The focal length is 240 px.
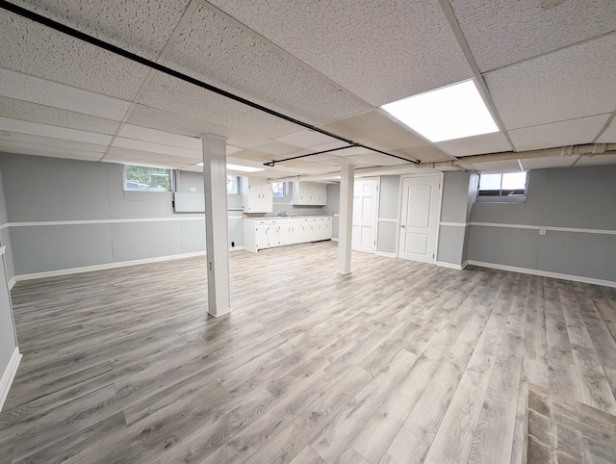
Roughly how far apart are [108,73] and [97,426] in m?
2.27

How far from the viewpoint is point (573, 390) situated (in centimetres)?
191

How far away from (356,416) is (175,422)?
4.01 ft

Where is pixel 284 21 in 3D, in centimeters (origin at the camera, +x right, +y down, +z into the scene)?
(-10, -92, 104)

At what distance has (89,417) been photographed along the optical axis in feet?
5.30

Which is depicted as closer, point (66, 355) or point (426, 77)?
point (426, 77)

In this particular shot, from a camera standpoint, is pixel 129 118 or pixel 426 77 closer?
pixel 426 77

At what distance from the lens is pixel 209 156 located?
2.79 meters

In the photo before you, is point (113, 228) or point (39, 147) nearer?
point (39, 147)

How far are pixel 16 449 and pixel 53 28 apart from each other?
2264 mm

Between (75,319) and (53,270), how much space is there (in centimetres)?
249

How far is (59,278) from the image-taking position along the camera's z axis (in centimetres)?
434

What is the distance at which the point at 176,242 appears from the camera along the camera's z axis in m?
5.97

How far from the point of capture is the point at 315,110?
201 cm

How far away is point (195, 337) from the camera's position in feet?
8.47

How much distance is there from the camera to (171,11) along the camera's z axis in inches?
39.2

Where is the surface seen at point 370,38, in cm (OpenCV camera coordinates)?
(30, -92, 113)

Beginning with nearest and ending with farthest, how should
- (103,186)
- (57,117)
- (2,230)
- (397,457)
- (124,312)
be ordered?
(397,457) < (57,117) < (124,312) < (2,230) < (103,186)

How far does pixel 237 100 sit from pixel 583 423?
10.8ft

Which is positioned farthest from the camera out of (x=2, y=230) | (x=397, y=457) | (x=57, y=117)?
(x=2, y=230)

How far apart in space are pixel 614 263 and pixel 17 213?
34.9 ft

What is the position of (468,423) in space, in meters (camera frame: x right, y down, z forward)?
(1.09, 1.30, 1.61)

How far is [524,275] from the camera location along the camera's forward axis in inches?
196
